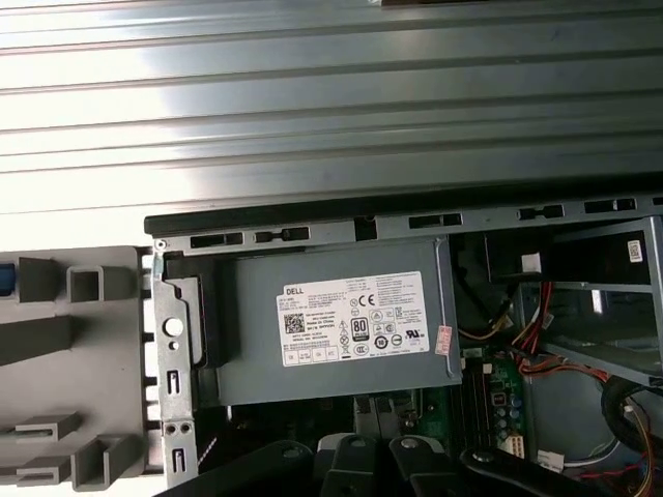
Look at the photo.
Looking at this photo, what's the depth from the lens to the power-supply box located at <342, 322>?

217mm

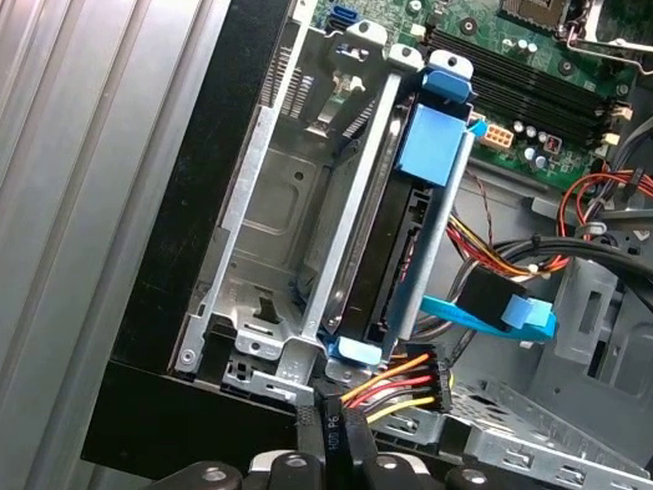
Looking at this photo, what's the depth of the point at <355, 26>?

182mm

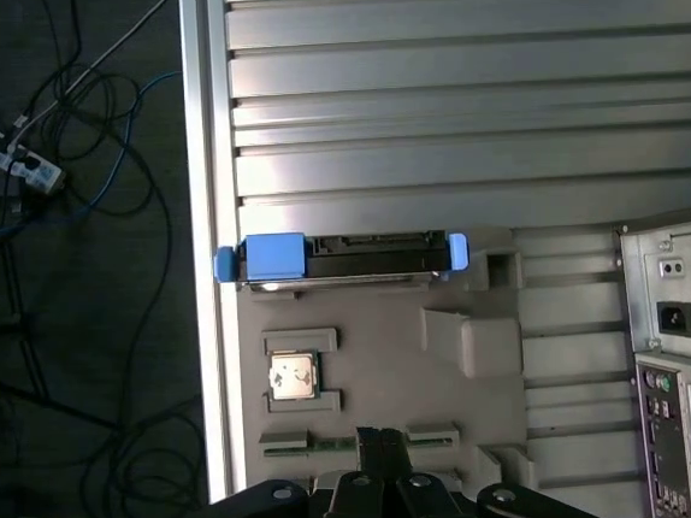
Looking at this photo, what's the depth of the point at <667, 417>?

340mm

